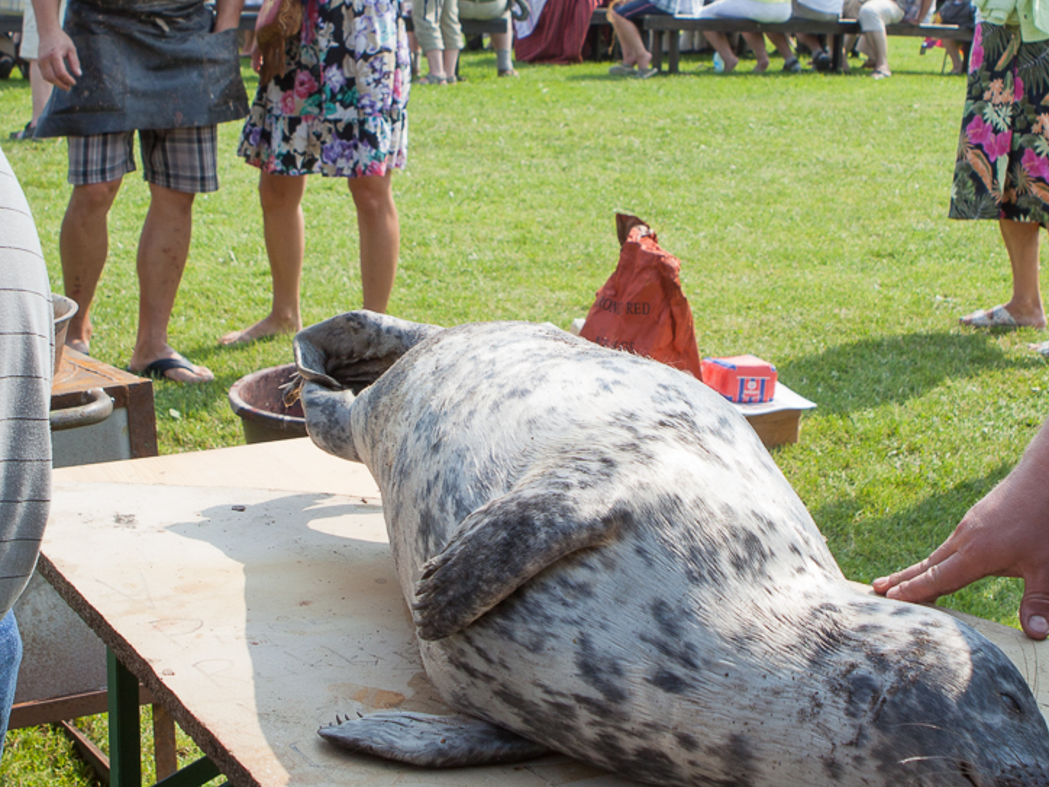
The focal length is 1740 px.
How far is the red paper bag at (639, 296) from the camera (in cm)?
321.9
